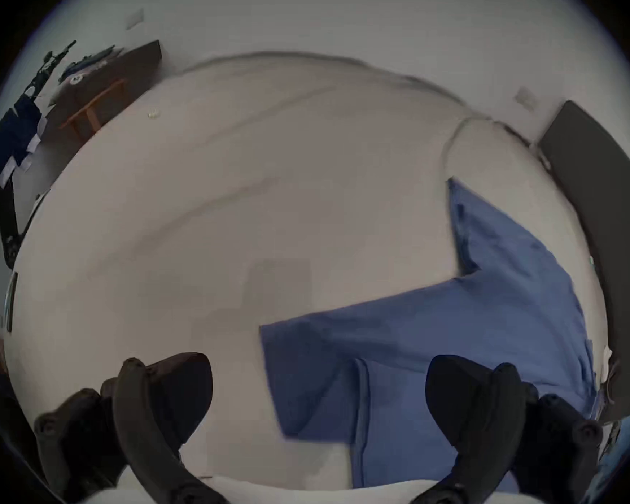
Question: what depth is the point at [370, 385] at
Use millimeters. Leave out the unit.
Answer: 125

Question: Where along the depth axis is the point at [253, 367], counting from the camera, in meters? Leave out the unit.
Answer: 0.128

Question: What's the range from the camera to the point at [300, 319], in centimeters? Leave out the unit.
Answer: 14.7

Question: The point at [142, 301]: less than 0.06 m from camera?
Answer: no

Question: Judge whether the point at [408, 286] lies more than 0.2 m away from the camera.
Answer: no

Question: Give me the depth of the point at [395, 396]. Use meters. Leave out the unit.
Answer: 0.121

